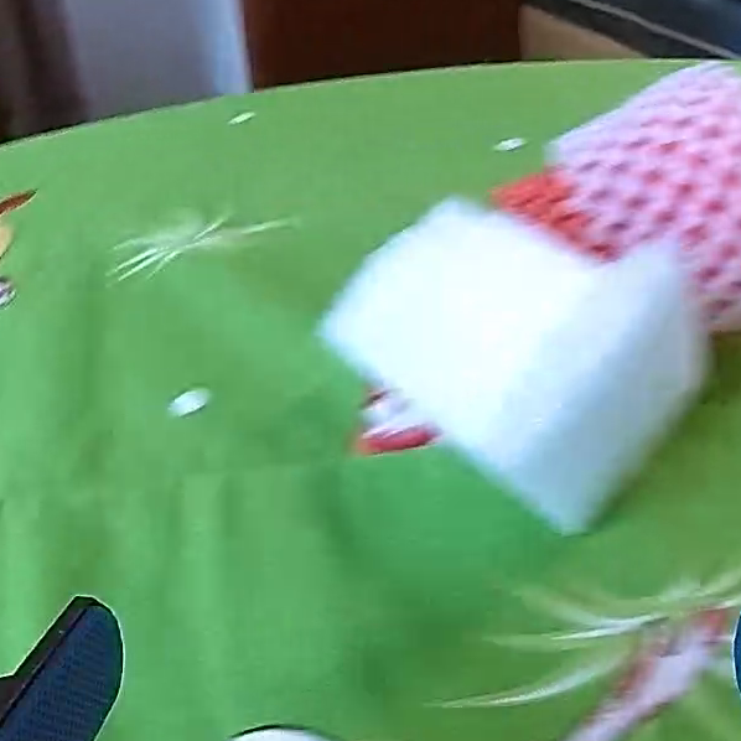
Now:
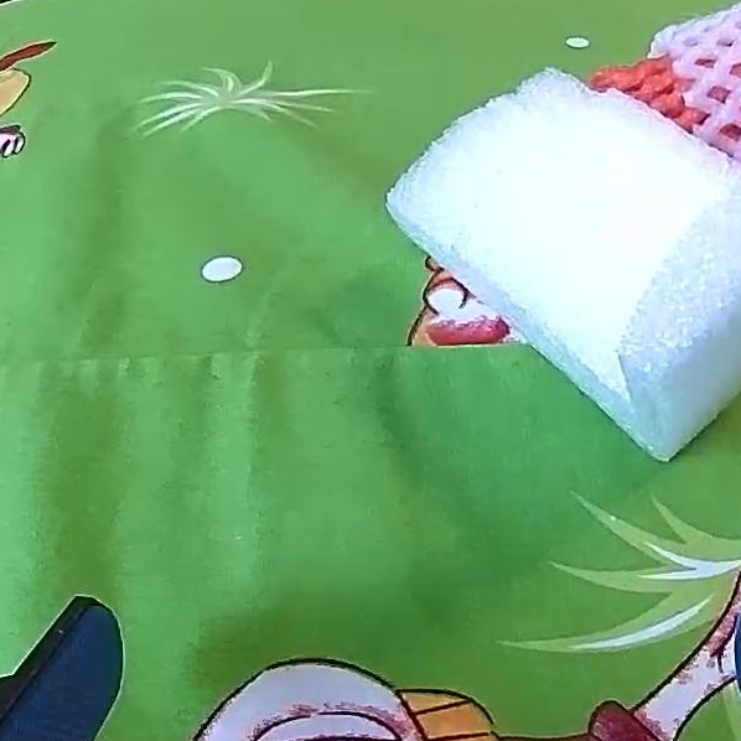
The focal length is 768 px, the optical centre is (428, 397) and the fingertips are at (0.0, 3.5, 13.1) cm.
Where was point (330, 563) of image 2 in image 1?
[284, 647]
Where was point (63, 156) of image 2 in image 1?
[49, 303]
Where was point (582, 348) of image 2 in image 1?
[481, 447]
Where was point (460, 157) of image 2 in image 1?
[376, 286]
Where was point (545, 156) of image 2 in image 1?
[443, 278]
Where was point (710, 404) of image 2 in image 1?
[609, 480]
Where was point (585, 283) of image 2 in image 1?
[477, 390]
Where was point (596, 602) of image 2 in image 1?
[512, 664]
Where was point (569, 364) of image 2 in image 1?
[476, 461]
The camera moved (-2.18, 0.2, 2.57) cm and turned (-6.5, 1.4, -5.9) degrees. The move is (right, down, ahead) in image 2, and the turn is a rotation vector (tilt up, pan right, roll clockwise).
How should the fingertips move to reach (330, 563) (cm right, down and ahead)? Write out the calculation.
Same point in image 1: (284, 647)
Lens distortion: too large to triangulate
Depth by eye ≈ 14.0 cm
Right of the camera = (x − centre x) × depth ÷ focal length = (330 − 428) × 14.0 ÷ 768 = -1.8 cm
Down from the camera = (y − centre y) × depth ÷ focal length = (563 − 397) × 14.0 ÷ 768 = 3.0 cm
From the fingertips = (right, down, depth) − fingertips = (-1.8, 3.0, 14.0) − (0.0, 3.5, 13.1) = (-1.8, -0.5, 0.9) cm
Would closing now pinch that exact spot? maybe
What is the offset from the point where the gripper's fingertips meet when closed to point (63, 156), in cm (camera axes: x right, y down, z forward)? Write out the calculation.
Same point in image 1: (49, 303)
Lens distortion: too large to triangulate
Depth by eye ≈ 23.5 cm
Right of the camera ≈ -12.6 cm
Down from the camera ≈ -8.3 cm
From the fingertips = (right, down, depth) − fingertips = (-12.6, -8.3, 23.5) − (0.0, 3.5, 13.1) = (-12.6, -11.8, 10.4) cm
Would closing now pinch that exact spot? no
